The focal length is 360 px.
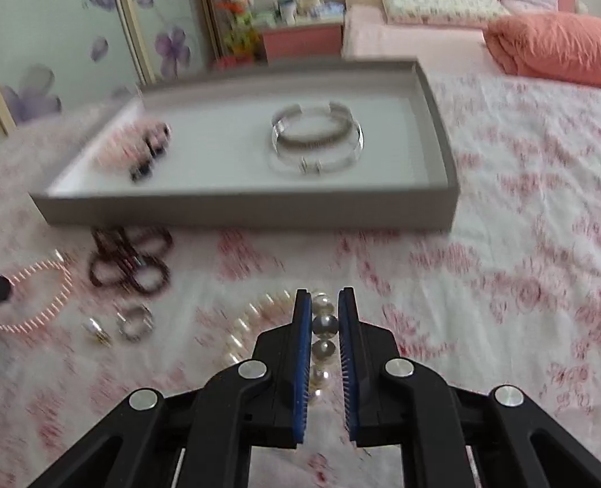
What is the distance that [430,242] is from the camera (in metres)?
0.192

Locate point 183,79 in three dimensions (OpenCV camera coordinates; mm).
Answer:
(-136, -184, 358)

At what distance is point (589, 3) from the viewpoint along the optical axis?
1325 millimetres

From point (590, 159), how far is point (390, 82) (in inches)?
8.08

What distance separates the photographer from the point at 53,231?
0.254 m

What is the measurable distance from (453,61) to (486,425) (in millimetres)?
1327

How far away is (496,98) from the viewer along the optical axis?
0.296m

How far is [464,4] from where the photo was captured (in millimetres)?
1339

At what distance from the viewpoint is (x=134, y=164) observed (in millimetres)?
294

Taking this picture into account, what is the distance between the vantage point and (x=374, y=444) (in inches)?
2.72

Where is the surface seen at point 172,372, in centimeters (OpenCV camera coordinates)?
(-6.4, 6.5, 16.2)

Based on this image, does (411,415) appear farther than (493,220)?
No

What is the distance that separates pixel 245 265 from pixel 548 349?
0.168m

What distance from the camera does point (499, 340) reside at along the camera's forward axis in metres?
0.145

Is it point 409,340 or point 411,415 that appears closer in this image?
point 411,415

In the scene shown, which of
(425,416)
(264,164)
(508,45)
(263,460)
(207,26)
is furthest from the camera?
(207,26)

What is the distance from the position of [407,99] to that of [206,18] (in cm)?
214.7

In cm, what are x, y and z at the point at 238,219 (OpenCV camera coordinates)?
(-3.7, -1.4, 20.9)

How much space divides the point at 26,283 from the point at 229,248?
0.577ft

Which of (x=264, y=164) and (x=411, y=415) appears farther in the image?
(x=264, y=164)

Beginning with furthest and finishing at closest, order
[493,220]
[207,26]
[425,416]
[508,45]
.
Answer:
[207,26], [508,45], [493,220], [425,416]

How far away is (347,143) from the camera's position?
0.876 feet

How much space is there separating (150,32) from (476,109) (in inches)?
65.51
